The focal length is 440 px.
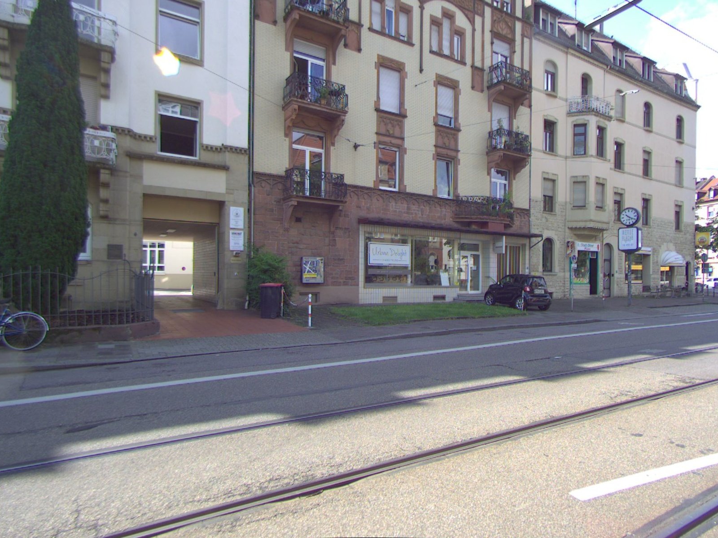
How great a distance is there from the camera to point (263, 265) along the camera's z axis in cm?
1499

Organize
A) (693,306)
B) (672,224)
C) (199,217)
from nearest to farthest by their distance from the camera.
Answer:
(199,217)
(693,306)
(672,224)

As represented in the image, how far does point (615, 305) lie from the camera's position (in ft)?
71.9

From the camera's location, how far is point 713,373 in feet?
22.0

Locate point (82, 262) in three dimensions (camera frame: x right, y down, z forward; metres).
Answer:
(-8.60, -0.18, 14.07)

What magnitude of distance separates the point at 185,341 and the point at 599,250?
27975 mm

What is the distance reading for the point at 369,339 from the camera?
10569mm

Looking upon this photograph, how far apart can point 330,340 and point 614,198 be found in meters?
28.4

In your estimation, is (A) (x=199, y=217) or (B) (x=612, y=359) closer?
(B) (x=612, y=359)

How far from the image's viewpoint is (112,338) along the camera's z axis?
9436 millimetres

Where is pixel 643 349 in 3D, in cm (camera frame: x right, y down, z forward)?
(577, 158, 878)

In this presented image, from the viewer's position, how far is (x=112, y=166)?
47.5 feet

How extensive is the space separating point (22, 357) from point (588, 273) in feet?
99.0

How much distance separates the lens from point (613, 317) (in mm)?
16737

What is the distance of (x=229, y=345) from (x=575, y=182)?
81.9ft

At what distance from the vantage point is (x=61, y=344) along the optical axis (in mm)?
8762

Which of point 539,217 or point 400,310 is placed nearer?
point 400,310

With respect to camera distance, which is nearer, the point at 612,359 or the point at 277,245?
the point at 612,359

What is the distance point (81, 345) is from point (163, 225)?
1233 cm

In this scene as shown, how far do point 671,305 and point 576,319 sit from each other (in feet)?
37.9

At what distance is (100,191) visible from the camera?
1388 centimetres

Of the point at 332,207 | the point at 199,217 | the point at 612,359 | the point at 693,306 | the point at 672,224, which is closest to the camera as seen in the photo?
the point at 612,359

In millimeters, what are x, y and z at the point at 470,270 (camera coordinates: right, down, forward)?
(6323, 75, 24973)
